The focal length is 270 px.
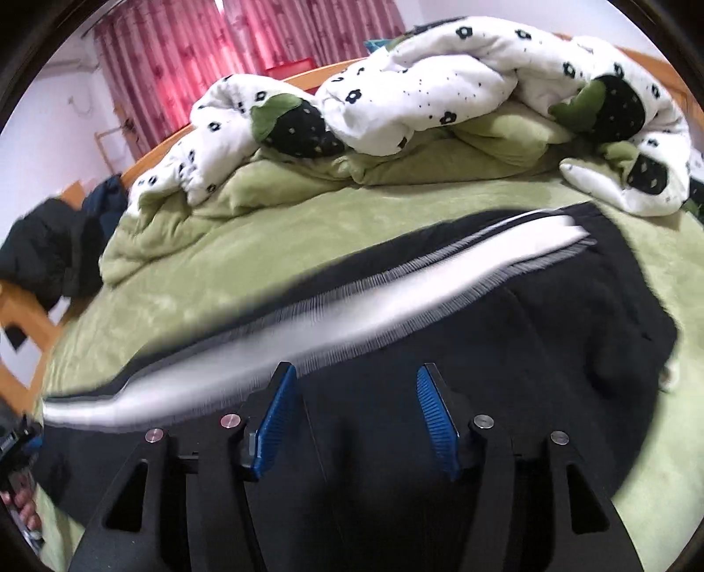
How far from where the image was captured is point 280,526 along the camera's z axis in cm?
11.1

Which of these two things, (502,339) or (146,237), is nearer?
(502,339)

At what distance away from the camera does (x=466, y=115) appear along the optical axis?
288 millimetres

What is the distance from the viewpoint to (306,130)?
0.383 meters

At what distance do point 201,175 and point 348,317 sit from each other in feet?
1.427

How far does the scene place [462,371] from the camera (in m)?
0.161

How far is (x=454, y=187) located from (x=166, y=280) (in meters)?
0.534

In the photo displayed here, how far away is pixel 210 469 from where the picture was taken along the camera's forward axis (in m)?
0.053

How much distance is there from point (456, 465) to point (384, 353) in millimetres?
125

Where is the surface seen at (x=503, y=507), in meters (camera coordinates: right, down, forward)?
(0.033, 0.048, 0.042)

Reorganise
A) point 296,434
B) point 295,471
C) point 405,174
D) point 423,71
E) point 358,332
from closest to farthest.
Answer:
1. point 295,471
2. point 296,434
3. point 358,332
4. point 423,71
5. point 405,174

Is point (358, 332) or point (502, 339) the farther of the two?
point (358, 332)

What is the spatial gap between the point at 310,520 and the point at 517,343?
170mm

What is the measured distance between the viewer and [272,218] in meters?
0.446

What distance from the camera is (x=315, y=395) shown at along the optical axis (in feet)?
0.589

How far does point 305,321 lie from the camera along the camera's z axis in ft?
0.735

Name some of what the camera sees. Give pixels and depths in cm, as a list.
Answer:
- rumpled white flowered quilt [440,74]: 25.8 cm

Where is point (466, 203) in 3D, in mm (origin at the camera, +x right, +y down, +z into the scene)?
(148, -131, 333)
